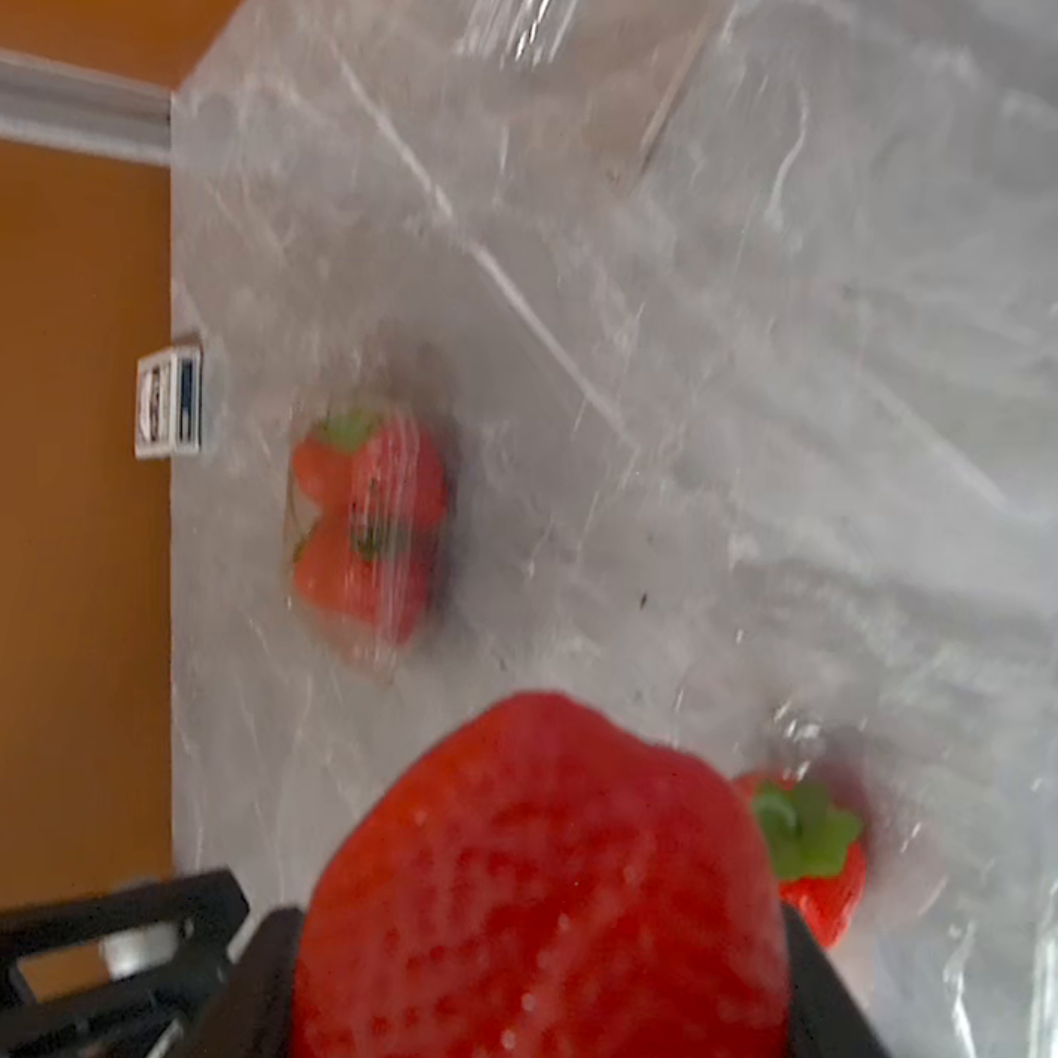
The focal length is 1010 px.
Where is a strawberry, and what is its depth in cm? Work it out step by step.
Position in the image: (538, 964)
Edge pixels: (293, 998), (788, 998)
Size in the image = 788 - 293 = 495 px
Physical size ≈ 3.9 cm
Depth = focal length × physical size / size in the image = 1010 × 3.9 / 495 = 8.0 cm
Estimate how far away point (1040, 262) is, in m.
0.223
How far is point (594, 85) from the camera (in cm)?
35.5
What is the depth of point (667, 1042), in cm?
7.4
